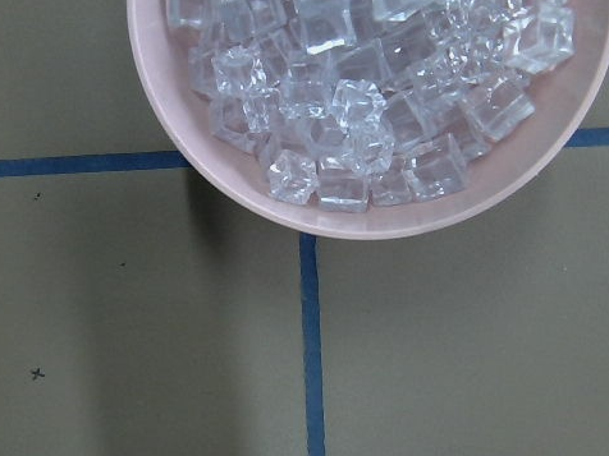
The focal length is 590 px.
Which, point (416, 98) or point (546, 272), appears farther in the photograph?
point (546, 272)

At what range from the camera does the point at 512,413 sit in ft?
1.139

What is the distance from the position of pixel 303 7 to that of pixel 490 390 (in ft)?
0.772

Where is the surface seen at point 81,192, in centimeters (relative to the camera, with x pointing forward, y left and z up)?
(34.6, 13.3, 2.1)

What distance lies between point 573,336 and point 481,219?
0.086 metres

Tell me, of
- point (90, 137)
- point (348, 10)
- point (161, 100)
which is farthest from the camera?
point (90, 137)

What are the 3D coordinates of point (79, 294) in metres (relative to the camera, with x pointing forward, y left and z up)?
(0.346, 0.134, -0.040)

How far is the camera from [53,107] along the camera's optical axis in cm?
34.5

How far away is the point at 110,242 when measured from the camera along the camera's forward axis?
346mm

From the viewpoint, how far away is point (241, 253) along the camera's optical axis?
0.346 meters

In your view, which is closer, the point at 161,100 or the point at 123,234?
the point at 161,100

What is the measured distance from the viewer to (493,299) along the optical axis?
0.347 meters

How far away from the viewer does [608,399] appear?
1.140 feet

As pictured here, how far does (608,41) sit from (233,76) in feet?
0.532

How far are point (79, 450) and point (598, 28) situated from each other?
350mm

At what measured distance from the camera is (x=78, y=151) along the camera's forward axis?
0.346 metres

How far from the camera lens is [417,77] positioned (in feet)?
0.931

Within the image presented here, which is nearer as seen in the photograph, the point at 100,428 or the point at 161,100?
the point at 161,100

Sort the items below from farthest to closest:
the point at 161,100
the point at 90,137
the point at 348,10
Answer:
the point at 90,137, the point at 348,10, the point at 161,100

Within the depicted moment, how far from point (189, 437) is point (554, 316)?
22.5 centimetres

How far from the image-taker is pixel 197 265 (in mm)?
346

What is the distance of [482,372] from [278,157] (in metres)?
0.176

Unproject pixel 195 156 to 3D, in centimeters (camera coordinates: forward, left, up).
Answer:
(25.0, 4.6, 3.0)
